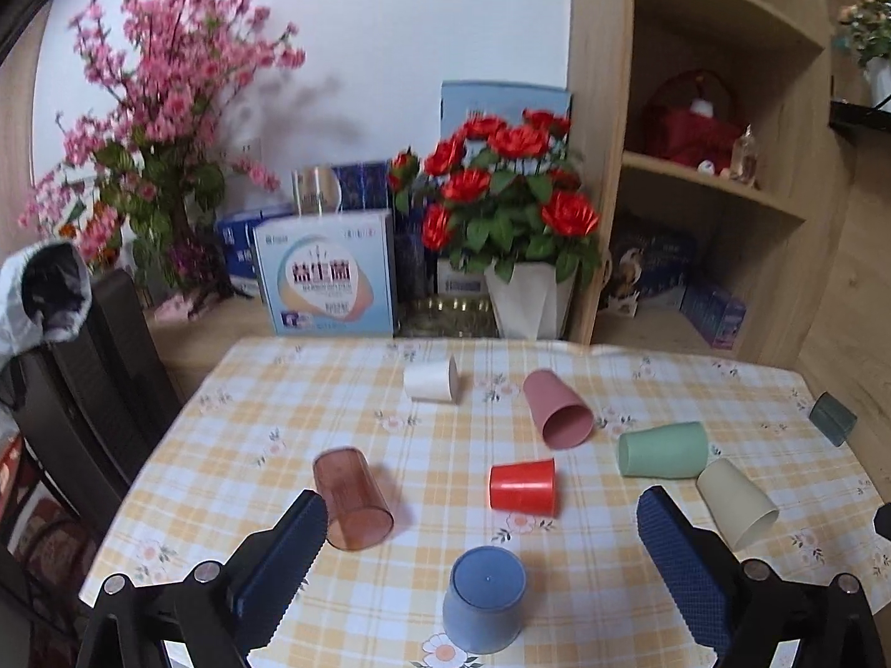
If each object's y is its pixel distance from the top edge of the image, which is nearer zero, the pink cup at (567, 432) or the blue cup at (484, 615)?
The pink cup
In the image, which direction should the blue cup at (484, 615) be nudged to increase its distance from the green cup at (668, 451), right or left?
Left
Sweeping your eyes across the image from left to right, which do you reach first, the pink cup at (567, 432) or the white cup at (425, 381)?
The white cup
